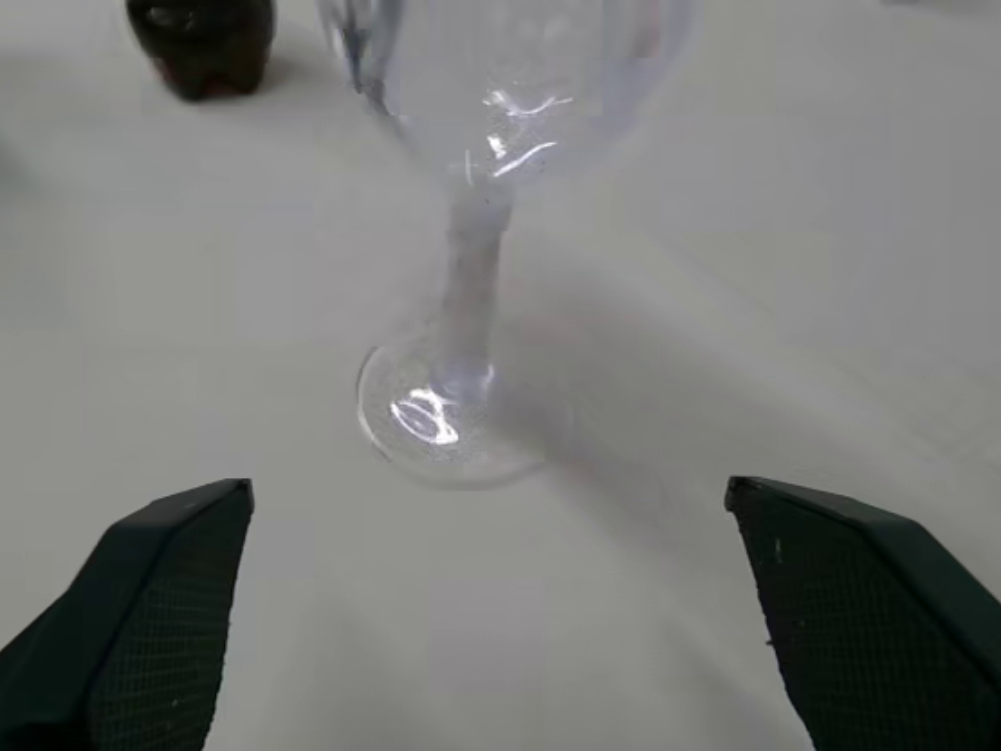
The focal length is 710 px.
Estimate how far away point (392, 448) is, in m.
0.228
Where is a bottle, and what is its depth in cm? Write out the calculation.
Position in the image: (206, 46)
Edges: (145, 50), (269, 50)
Size in pixels = 269 - 145 = 124 px
Real size ≈ 5.6 cm
Depth = focal length · real size / size in pixels = 710 · 5.6 / 124 = 32.1 cm
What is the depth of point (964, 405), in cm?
25.3
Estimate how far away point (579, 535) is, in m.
0.207
